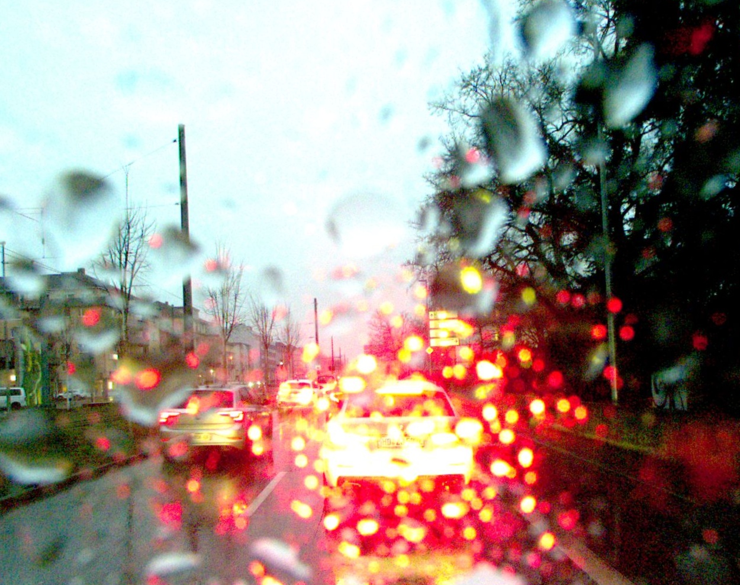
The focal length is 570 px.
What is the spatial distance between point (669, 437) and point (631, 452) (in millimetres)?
1300

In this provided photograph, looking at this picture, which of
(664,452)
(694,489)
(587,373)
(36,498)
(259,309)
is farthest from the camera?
(259,309)

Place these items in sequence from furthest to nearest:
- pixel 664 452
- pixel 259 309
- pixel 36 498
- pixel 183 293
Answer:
1. pixel 259 309
2. pixel 183 293
3. pixel 664 452
4. pixel 36 498

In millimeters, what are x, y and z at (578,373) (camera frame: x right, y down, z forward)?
(6170, 2401, 16943)

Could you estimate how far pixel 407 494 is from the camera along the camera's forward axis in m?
6.12

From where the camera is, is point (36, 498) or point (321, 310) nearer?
point (36, 498)

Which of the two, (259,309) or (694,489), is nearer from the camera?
(694,489)

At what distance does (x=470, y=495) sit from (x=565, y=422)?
7867 millimetres

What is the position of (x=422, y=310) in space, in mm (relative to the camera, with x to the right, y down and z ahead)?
(3274, 1176, 36192)

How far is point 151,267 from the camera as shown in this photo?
1476 cm

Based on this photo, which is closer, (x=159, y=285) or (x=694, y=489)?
(x=694, y=489)

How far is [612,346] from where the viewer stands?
1221 centimetres

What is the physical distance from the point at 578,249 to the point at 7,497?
534 inches

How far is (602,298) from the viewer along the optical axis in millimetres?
14768

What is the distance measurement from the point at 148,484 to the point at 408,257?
2912 cm

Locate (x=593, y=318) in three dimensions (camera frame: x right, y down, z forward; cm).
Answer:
(572, 69, 1483)

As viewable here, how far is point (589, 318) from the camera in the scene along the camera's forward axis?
1478 cm

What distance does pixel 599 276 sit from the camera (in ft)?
50.4

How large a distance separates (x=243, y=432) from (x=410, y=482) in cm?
500

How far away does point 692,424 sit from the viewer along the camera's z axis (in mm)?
8027

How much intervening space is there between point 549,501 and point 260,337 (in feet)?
97.8

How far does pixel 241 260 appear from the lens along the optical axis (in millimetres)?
25202

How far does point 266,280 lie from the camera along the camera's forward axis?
3474cm
